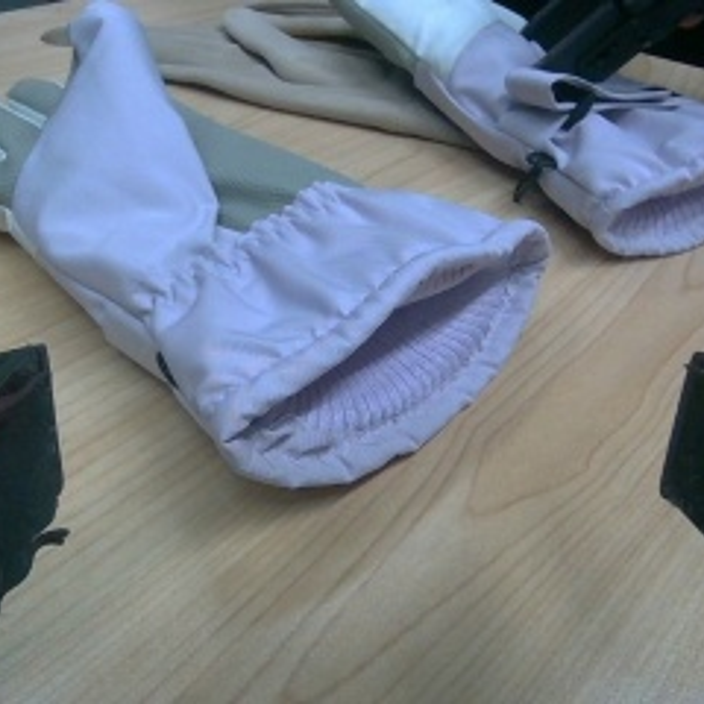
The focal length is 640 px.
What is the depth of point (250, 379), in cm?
13.0
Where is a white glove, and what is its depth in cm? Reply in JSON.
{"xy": [327, 324], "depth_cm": 14.3}
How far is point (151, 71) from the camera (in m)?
0.211
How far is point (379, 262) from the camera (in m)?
0.155
